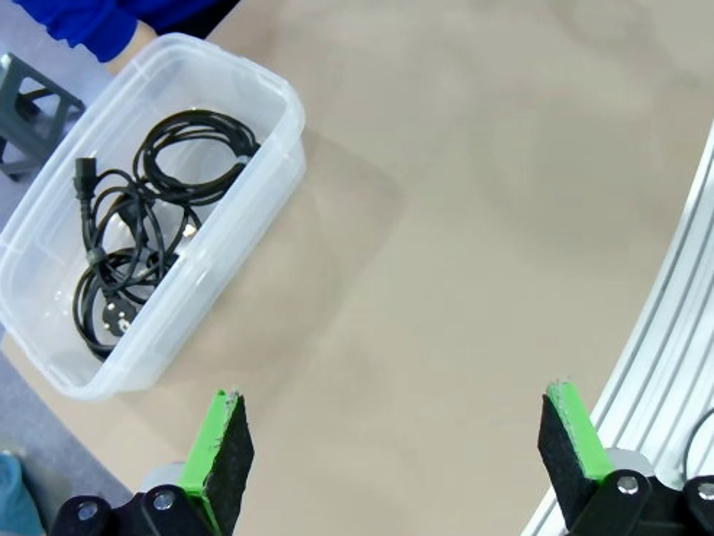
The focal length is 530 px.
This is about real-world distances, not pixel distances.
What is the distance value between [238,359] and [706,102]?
58.3 cm

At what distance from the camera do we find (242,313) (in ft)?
1.657

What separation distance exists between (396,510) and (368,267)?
0.741 ft

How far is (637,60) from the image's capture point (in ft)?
1.691

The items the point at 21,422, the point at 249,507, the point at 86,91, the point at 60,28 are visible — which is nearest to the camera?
the point at 249,507

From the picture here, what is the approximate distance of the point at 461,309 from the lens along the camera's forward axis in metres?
0.470

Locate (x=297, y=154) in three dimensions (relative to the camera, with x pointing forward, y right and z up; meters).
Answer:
(0.487, -0.057, 0.107)

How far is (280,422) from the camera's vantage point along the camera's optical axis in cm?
46.8

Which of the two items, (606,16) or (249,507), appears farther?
(606,16)

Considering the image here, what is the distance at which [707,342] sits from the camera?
1.801 feet

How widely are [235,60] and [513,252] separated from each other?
0.317 metres

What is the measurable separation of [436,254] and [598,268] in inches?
6.14

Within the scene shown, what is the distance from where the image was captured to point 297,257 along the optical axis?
0.512m

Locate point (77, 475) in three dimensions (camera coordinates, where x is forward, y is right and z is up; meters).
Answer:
(1.414, -0.895, -0.652)

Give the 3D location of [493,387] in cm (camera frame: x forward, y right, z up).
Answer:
(44.5, 11.9, -10.6)

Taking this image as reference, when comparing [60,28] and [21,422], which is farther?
[21,422]

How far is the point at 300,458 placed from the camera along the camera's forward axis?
455 millimetres

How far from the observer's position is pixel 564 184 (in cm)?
48.7

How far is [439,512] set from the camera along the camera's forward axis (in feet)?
1.380

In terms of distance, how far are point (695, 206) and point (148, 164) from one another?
66.9 cm

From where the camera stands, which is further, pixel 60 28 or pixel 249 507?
pixel 60 28

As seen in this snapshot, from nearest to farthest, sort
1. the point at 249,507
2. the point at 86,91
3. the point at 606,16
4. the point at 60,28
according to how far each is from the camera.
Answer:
the point at 249,507 → the point at 606,16 → the point at 60,28 → the point at 86,91

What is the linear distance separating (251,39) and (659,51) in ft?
1.648
